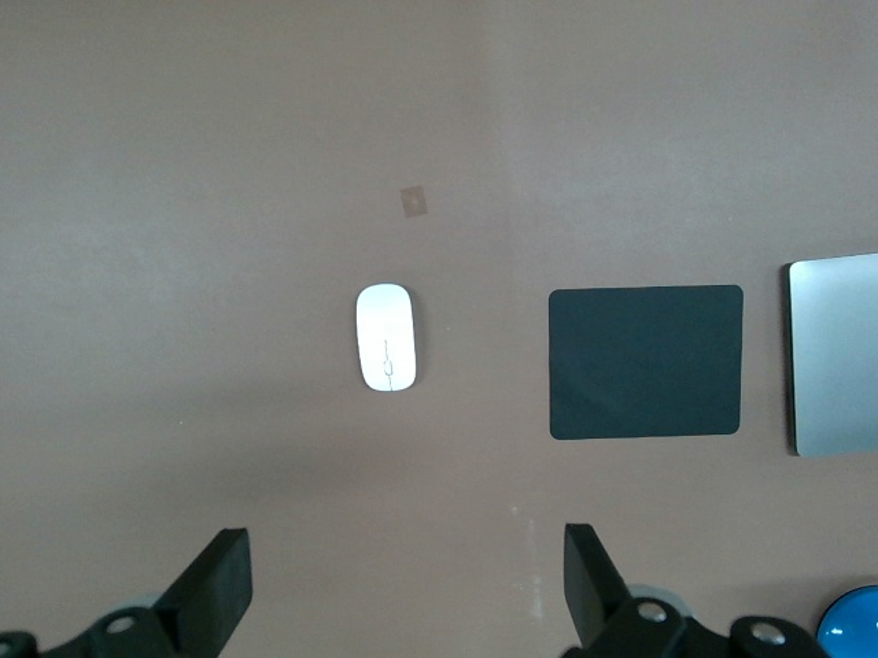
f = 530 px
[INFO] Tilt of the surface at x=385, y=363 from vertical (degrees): 89
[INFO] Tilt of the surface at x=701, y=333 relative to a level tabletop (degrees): 1
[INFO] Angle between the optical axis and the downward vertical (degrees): 6
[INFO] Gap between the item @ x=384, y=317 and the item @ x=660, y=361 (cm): 14.1
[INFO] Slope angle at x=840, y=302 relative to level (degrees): 0
